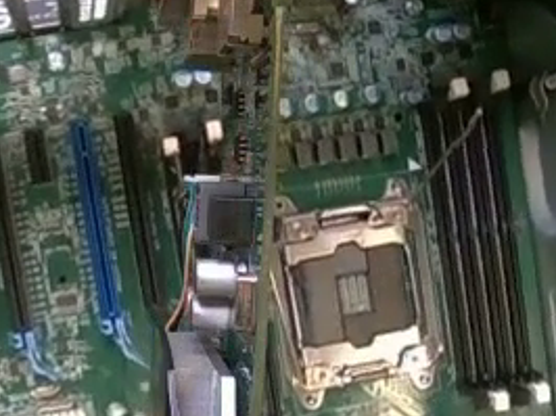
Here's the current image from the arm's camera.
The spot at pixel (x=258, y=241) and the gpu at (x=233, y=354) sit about 21 millimeters from each other.
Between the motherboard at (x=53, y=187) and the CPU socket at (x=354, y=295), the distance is 150 millimeters.
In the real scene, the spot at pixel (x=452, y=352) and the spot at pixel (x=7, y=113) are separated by 239 millimeters, point to point.
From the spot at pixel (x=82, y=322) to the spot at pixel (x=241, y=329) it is 243 millimeters.
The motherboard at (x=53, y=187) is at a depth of 368 millimeters.
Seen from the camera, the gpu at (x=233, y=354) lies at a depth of 147 millimeters.
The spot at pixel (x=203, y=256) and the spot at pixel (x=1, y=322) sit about 238 millimeters from each other.
